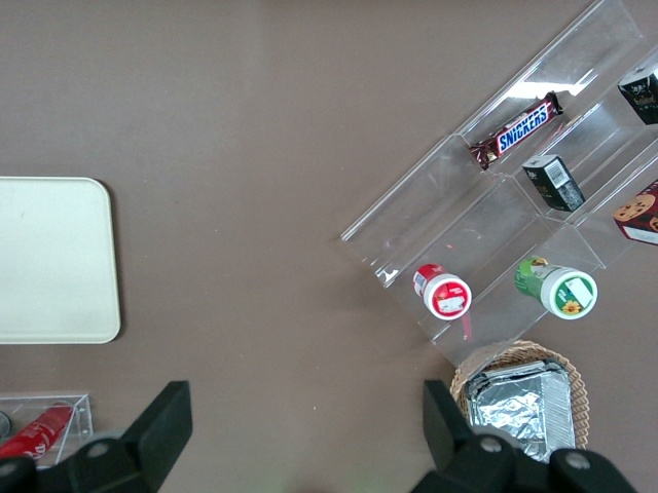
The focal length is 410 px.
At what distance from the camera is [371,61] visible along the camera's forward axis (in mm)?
582

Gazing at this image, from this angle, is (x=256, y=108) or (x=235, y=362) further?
(x=235, y=362)

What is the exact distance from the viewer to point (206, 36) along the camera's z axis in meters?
0.573

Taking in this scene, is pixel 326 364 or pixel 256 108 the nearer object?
pixel 256 108

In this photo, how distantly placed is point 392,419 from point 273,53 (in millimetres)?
595

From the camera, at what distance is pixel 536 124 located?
552 mm

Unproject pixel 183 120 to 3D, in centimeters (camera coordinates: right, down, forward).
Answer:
(-22.0, -17.8, 59.3)

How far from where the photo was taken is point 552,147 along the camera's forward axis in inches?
22.87

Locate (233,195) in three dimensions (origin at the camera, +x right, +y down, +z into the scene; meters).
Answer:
(-0.152, -0.072, 0.611)

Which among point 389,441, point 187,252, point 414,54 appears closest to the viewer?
point 414,54

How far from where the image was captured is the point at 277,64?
580 millimetres

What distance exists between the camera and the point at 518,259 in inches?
24.66

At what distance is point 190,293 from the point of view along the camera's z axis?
0.637m

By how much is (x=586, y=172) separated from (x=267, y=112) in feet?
1.544

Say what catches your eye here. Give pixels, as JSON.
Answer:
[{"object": "clear plastic shelf", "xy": [534, 87]}]

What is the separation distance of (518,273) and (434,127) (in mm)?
243

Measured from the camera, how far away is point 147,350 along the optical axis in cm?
65.4

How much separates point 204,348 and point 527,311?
19.55 inches
